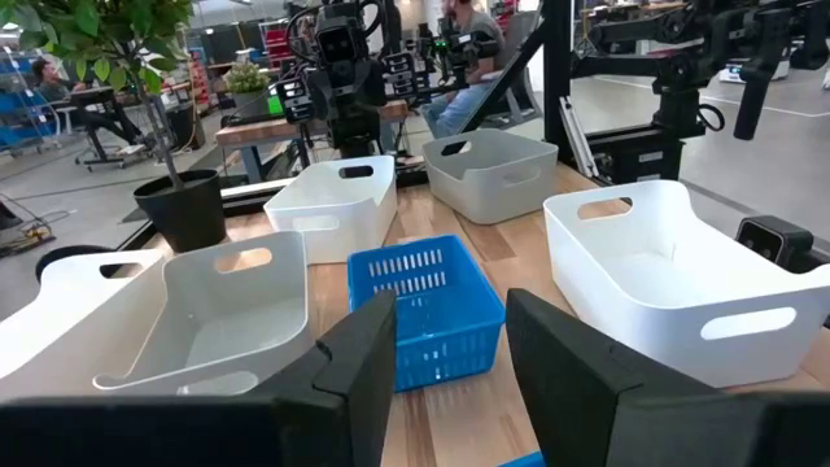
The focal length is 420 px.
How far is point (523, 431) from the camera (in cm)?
27.8
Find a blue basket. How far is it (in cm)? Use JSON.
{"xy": [450, 309], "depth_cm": 40.8}
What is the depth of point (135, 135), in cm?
494.6
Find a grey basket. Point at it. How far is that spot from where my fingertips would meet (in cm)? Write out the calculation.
Where the fingertips would meet: at (457, 310), depth ≈ 11.0 cm
Grey basket: at (490, 180), depth ≈ 54.2 cm
Ahead = object depth - fingertip depth = 54.2 - 11.0 = 43.2 cm
Right of the fingertips ≈ 8.4 cm
Down from the fingertips ≈ -9.2 cm
Straight-line distance = √(ahead² + right² + down²) = √(43.2² + 8.4² + (-9.2)²) = 45.0 cm
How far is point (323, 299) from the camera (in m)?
0.464
